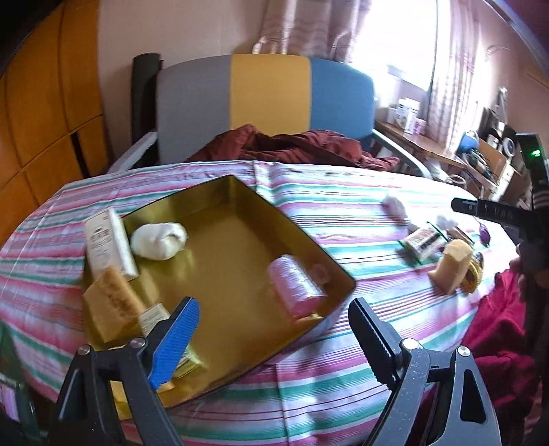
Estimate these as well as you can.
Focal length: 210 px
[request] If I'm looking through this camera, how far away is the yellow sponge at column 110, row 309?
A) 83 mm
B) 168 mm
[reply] B) 168 mm
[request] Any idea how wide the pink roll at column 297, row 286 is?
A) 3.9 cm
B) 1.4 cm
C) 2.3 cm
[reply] A) 3.9 cm
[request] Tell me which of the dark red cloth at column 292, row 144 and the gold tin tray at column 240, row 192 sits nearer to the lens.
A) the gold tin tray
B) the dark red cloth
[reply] A) the gold tin tray
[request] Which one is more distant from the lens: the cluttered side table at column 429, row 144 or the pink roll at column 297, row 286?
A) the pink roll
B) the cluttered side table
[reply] B) the cluttered side table
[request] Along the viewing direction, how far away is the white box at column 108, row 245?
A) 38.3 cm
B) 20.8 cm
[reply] B) 20.8 cm
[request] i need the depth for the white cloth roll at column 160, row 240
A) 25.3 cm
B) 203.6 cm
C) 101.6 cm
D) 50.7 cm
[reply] A) 25.3 cm
